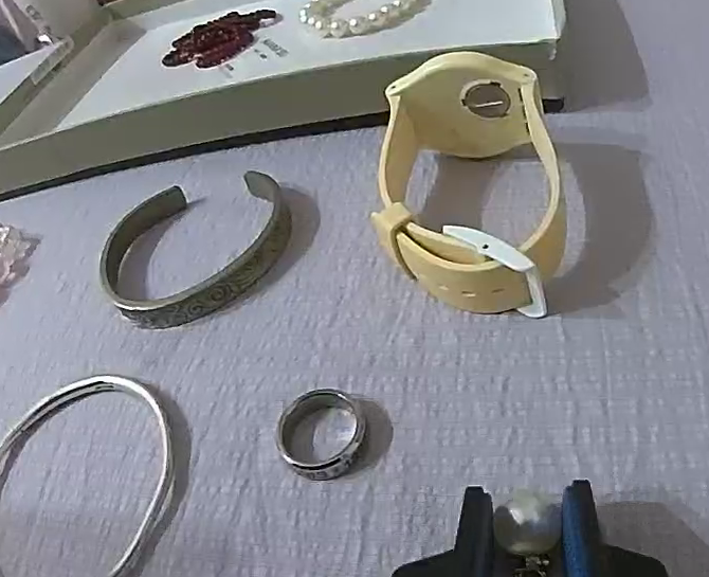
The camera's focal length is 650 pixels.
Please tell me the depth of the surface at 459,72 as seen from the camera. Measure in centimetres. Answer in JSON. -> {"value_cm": 18.5}
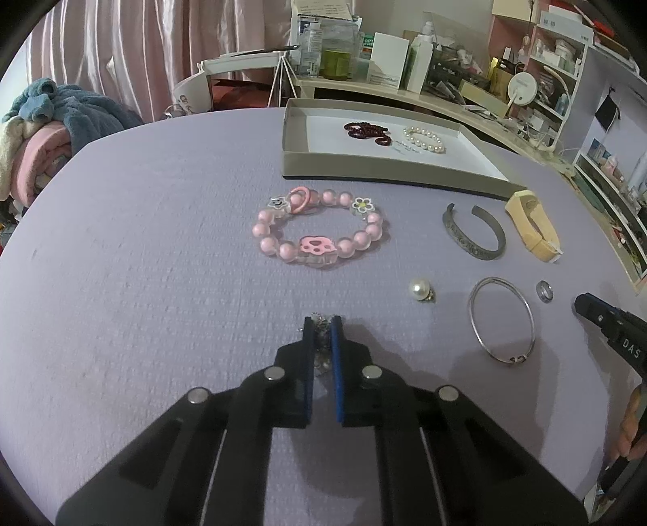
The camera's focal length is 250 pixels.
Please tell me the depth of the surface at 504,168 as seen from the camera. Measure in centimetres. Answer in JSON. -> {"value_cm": 26.3}
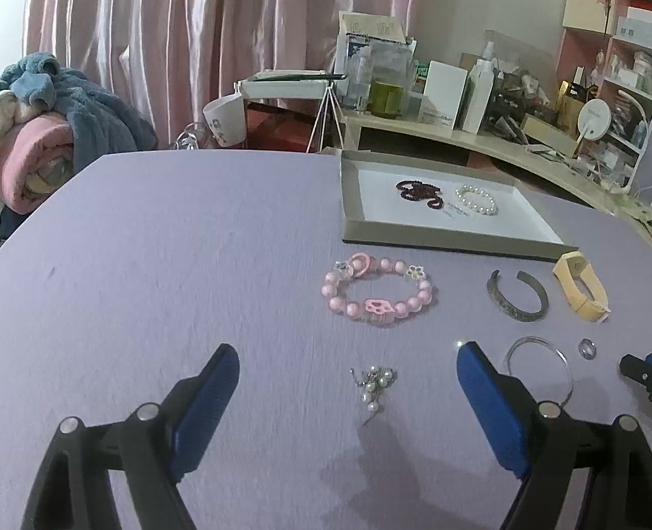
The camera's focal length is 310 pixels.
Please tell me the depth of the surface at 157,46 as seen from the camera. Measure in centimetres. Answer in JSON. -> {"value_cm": 77.7}
